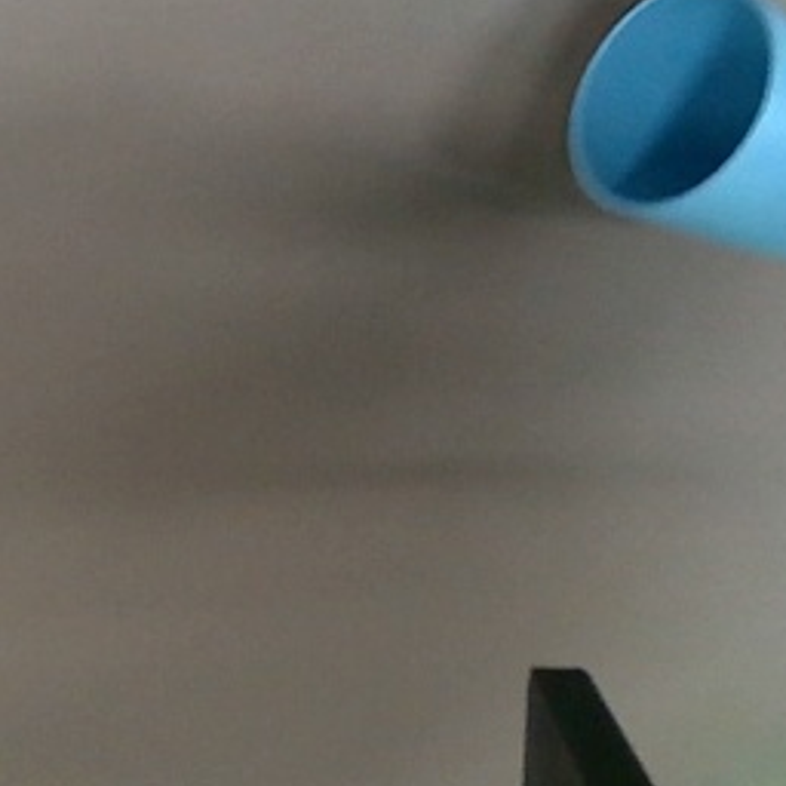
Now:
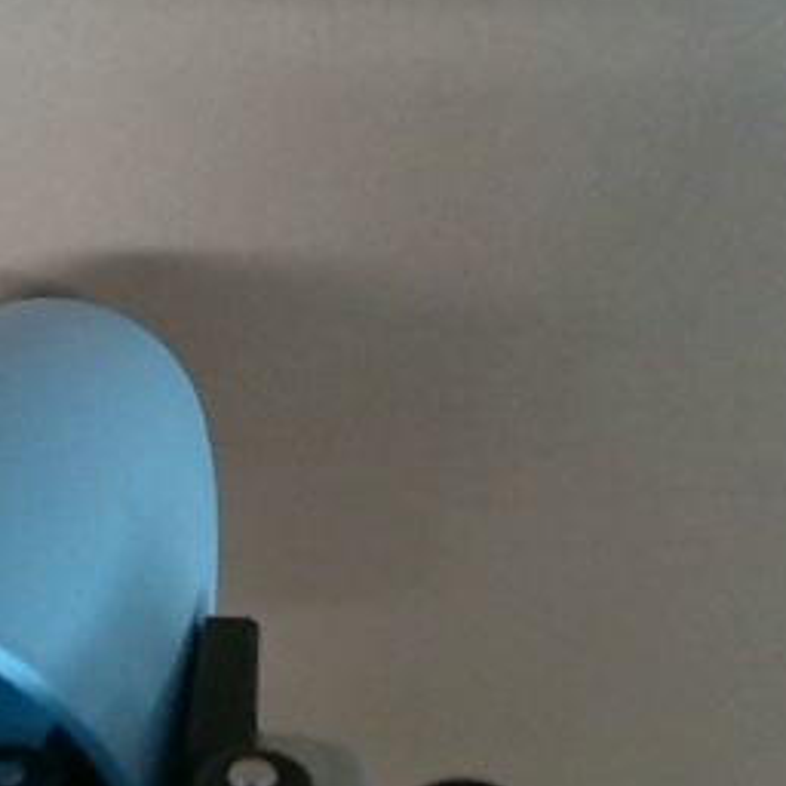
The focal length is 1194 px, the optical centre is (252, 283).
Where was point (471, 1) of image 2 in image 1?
out of view
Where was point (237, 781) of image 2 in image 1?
on the gripper
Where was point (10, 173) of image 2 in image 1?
out of view
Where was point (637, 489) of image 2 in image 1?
out of view
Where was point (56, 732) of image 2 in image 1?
on the gripper
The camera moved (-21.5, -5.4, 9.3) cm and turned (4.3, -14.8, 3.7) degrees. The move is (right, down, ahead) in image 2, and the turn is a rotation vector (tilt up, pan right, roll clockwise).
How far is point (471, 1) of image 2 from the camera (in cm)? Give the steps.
Match in image 1: out of view, so can't triangulate
Depth ≈ 21.6 cm
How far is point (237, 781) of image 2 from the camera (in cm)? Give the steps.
Match in image 1: it moves with the camera, so can't triangulate
Depth ≈ 11.8 cm
